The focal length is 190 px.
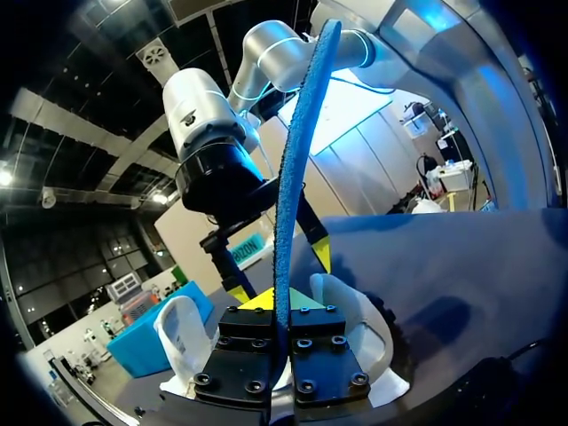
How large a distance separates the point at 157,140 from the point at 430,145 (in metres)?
6.561

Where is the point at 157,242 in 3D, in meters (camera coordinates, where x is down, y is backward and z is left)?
(0.973, -6.038, 4.824)

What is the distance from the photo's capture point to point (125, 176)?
444.3cm

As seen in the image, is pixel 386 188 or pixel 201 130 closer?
pixel 201 130

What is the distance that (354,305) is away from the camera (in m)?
0.103

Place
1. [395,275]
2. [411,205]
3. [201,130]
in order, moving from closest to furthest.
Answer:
1. [201,130]
2. [395,275]
3. [411,205]

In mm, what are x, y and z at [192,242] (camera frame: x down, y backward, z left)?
(357, -2426, 1281)

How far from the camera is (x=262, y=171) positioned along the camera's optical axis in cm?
215.5

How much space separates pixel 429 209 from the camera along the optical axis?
131.7cm

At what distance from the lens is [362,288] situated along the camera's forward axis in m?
0.258

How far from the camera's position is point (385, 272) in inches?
9.91

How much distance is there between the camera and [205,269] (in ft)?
8.043

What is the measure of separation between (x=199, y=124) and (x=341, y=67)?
391 millimetres

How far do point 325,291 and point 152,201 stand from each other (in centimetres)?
793.1

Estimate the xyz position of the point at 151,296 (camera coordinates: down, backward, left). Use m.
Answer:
(1.326, -2.364, 2.193)

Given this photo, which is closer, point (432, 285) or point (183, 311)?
point (183, 311)

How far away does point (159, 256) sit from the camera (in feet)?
19.672

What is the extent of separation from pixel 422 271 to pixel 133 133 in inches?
225.78

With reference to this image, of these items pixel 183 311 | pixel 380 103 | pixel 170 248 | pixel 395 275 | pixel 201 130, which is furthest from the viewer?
pixel 170 248

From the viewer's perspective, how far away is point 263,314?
0.073 meters

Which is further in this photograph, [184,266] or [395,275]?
[184,266]

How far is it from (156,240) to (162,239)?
4766 millimetres

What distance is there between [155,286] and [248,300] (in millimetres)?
7624
